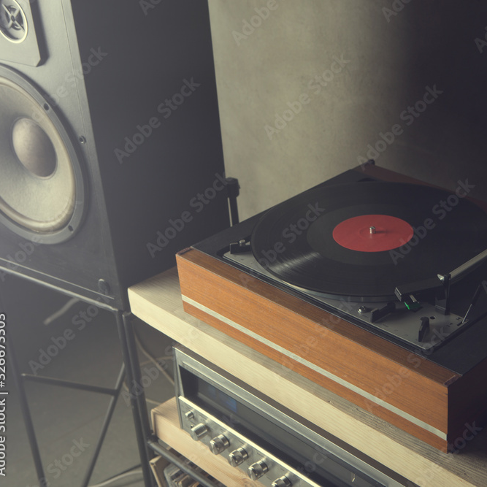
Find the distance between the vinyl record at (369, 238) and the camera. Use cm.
approx. 131.3 cm
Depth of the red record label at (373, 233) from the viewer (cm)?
approx. 131.6 cm
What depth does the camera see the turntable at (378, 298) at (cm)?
approx. 119.1 cm
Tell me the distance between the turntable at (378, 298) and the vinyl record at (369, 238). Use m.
approx. 0.140 m
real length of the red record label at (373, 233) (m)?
approx. 0.101 m
